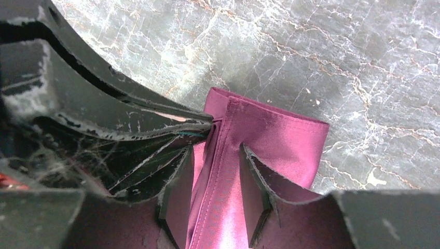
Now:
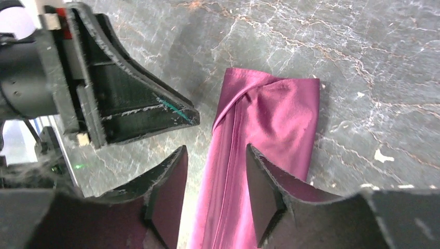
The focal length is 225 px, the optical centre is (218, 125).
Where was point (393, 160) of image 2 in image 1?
[385, 183]
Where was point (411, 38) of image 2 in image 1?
[410, 59]
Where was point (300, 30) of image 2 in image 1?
[294, 35]
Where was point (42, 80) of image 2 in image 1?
out of view
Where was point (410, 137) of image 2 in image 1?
[402, 162]
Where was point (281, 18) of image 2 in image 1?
[271, 19]
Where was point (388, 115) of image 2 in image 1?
[383, 138]
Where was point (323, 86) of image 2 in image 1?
[317, 102]
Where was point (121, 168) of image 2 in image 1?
hidden
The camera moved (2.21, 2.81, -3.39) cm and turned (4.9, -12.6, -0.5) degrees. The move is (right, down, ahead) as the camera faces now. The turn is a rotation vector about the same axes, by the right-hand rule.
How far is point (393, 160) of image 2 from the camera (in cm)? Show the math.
Same point in image 1: (385, 183)
Lens distortion: small
With the camera's turn undone = (385, 183) rotated by (-4.9, 12.6, 0.5) degrees = (485, 223)
Parallax in x = 485 - 393 = 92 px
Pixels from centre = 485 - 218 = 267 px
Depth = (focal length * move right - pixels from centre * move ahead) / parallax = (225 * 2.21 - 267 * (-3.39)) / 92 = (497.25 - (-905.13)) / 92 = 1402.38 / 92 = 15.2 cm
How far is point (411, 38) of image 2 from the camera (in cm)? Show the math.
Same point in image 1: (410, 59)
Lens distortion: small
With the camera's turn undone = (410, 59) rotated by (-4.9, 12.6, 0.5) degrees = (511, 67)
Parallax in x = 511 - 411 = 100 px
Pixels from centre = 511 - 218 = 293 px
Depth = (focal length * move right - pixels from centre * move ahead) / parallax = (225 * 2.21 - 293 * (-3.39)) / 100 = (497.25 - (-993.27)) / 100 = 1490.52 / 100 = 14.9 cm
